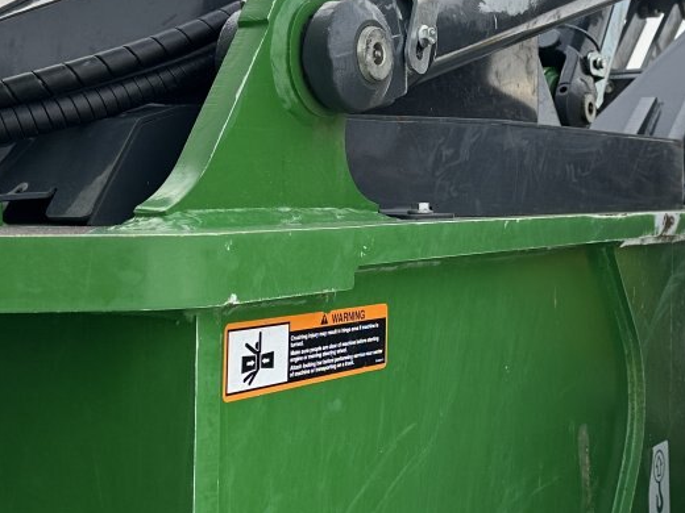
Along its longest axis, how long is the warning sticker at (304,349)?
A) 1.1 feet
B) 1.6 feet
C) 0.5 feet
D) 0.7 feet

C)

Checking: how far is the warning sticker at (304,349) from my camera right now?
A) 5.6 feet
B) 2.8 feet

A)

